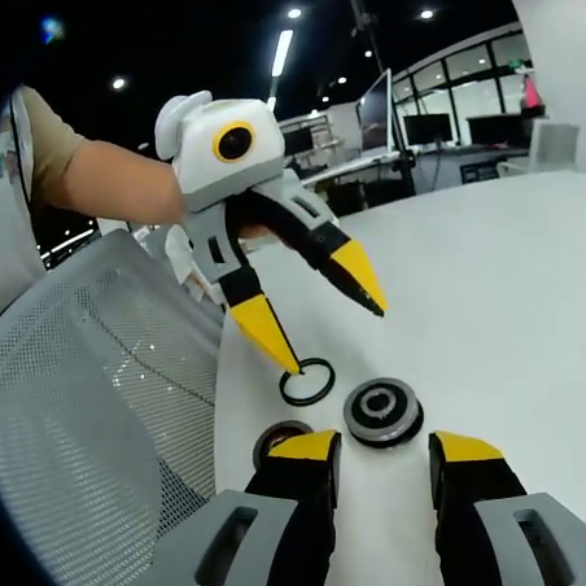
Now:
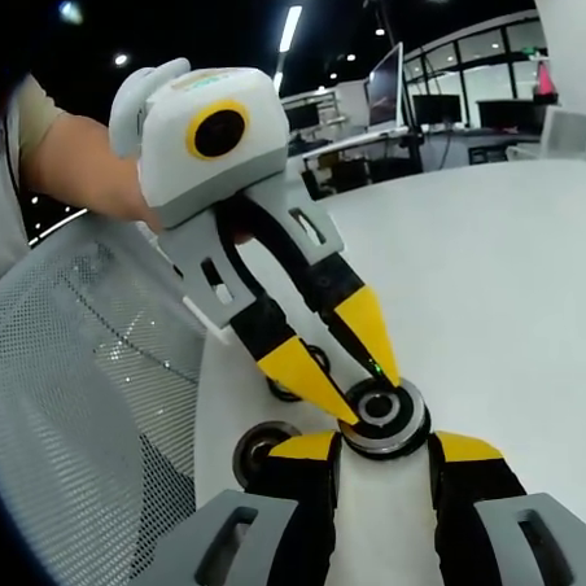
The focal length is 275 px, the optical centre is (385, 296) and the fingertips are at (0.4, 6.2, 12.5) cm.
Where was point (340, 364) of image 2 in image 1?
[345, 373]
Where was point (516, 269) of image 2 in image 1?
[503, 280]
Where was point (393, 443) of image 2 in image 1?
[391, 432]
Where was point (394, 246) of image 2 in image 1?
[391, 266]
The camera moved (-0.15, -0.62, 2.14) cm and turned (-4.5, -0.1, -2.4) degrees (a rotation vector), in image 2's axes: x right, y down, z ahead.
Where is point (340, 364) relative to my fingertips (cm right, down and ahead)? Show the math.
Match in image 1: (345, 373)
Lens distortion: small
Corrected for the turn = (345, 373) rotated by (4.5, 0.1, 2.4) degrees = (344, 348)
Disparity in y = 348 − 364 = -16 px
Pixels from centre = 348 − 296 = 52 px
Depth = (focal length × move down − pixels from centre × move ahead) / disparity = (275 × (-0.62) − 52 × 2.14) / (-16) = (-170.5 − 111.28) / (-16) = -281.78 / (-16) = 17.6 cm
Right of the camera ≈ -3.0 cm
Down from the camera ≈ 4.5 cm
From the fingertips = (right, down, depth) − fingertips = (-3.0, 4.5, 17.6) − (0.4, 6.2, 12.5) = (-3.4, -1.7, 5.1) cm
Would the fingertips close on that exact spot? no
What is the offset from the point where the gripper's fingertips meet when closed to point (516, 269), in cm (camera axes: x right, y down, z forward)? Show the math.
Match in image 1: (503, 280)
Lens distortion: too large to triangulate
Estimated depth ≈ 23.1 cm
Right of the camera ≈ 12.0 cm
Down from the camera ≈ -2.6 cm
From the fingertips = (right, down, depth) − fingertips = (12.0, -2.6, 23.1) − (0.4, 6.2, 12.5) = (11.6, -8.8, 10.6) cm
Would the fingertips close on that exact spot? no
